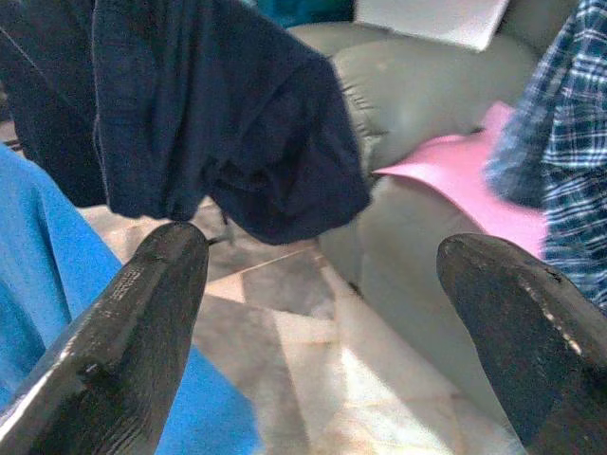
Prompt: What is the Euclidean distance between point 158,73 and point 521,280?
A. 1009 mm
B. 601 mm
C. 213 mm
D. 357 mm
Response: D

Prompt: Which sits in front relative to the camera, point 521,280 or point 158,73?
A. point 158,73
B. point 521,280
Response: B

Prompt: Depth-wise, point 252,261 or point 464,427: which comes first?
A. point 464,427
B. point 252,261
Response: A

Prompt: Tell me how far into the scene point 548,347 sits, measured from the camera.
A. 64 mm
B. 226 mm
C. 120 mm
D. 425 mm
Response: A

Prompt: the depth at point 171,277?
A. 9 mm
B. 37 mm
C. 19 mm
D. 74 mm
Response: D

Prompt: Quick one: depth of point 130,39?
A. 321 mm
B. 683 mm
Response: A

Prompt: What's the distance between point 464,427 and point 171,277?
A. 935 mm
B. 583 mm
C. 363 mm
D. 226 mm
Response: A

